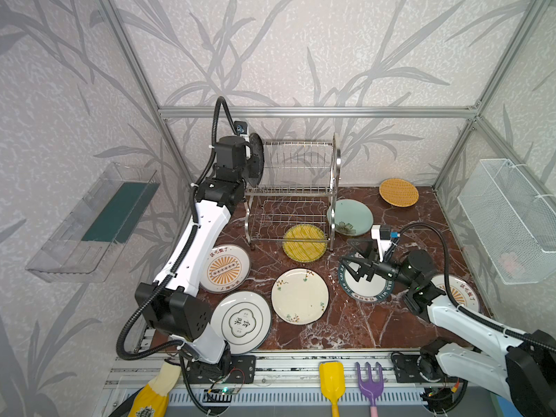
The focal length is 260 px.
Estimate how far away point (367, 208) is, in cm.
113.7
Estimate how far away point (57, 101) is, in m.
0.596
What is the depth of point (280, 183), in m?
1.288
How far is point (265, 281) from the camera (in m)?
0.941
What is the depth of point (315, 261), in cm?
98.6
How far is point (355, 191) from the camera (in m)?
1.231
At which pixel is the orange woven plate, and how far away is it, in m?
(399, 193), 1.213 m
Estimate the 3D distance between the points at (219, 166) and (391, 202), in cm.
84.7
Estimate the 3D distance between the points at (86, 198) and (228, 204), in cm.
43.6
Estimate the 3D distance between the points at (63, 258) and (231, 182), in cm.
45.2
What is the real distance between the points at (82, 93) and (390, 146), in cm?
106.0
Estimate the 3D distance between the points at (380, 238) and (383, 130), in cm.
59.0
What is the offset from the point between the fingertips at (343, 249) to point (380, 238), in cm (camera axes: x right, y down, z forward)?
8.6, -3.8, -7.2
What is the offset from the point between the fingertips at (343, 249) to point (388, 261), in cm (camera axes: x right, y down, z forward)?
11.4, 2.5, -5.1
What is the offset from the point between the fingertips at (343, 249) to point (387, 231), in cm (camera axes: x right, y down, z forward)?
9.9, -5.8, -8.4
